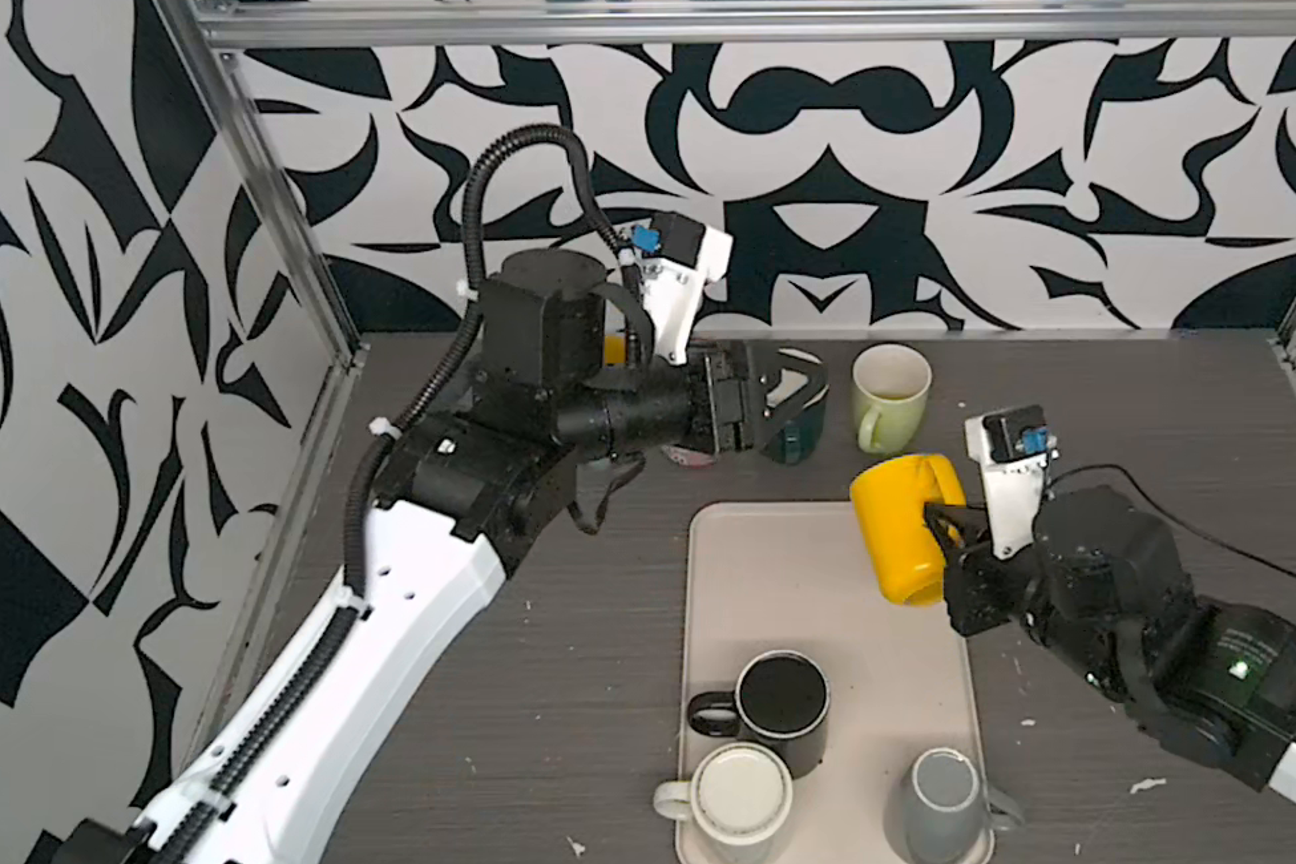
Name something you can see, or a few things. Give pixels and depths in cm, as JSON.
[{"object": "grey mug", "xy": [951, 806], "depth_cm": 77.6}, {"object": "aluminium frame", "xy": [213, 24], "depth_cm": 94.9}, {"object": "white cream mug", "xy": [739, 796], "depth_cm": 80.3}]
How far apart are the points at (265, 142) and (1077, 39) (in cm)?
84.0
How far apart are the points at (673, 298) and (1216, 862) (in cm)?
64.7
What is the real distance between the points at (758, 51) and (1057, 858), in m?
0.799
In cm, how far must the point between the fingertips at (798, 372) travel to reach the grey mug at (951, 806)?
35.9
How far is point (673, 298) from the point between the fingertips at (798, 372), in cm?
11.0
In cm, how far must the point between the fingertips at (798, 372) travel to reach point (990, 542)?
17.3
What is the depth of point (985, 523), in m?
0.639
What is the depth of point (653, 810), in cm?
83.5
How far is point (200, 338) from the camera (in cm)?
98.5
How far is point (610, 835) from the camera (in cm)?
86.2
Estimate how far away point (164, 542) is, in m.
0.932
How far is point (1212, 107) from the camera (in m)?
1.042
